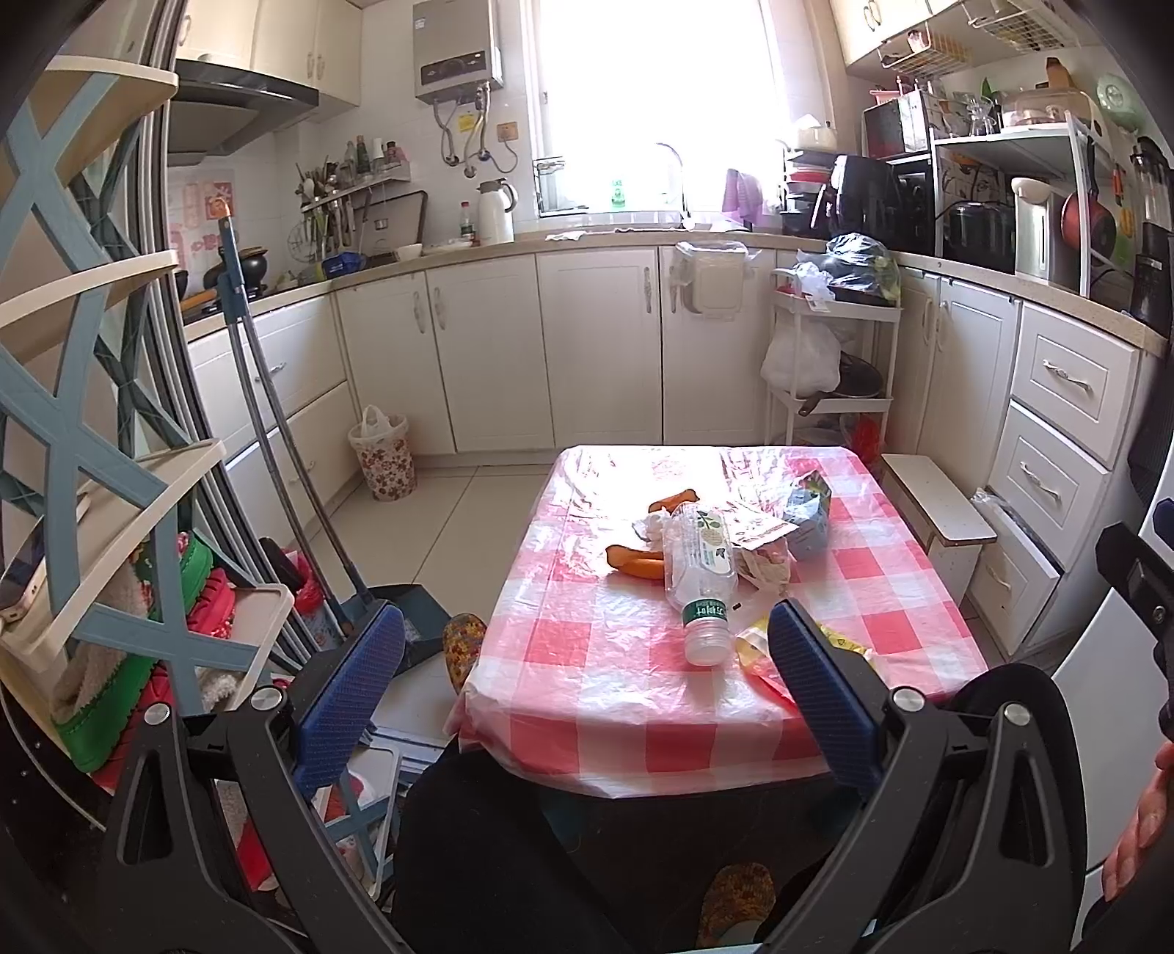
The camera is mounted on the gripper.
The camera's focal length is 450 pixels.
camera depth of the red-and-white checked cloth (mm) = 345
the toppled plastic bottle real width (mm) = 65
sensor-to-toppled plastic bottle distance (mm) = 389
